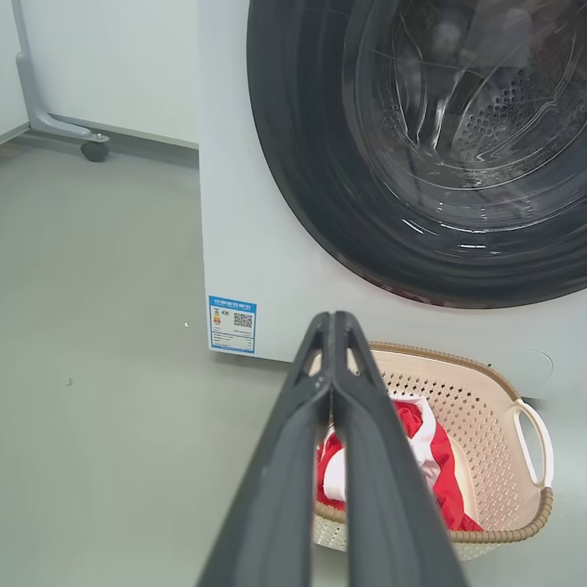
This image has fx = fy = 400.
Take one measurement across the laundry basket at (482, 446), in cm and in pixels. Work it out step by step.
Real span ≈ 23.3 cm
Edge pixels: (443, 353), (521, 540)
Span in the image = √((521 − 443)² + (540 − 353)²) = 203 px
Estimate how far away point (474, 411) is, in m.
0.558
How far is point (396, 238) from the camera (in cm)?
45.7
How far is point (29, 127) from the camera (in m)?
1.077
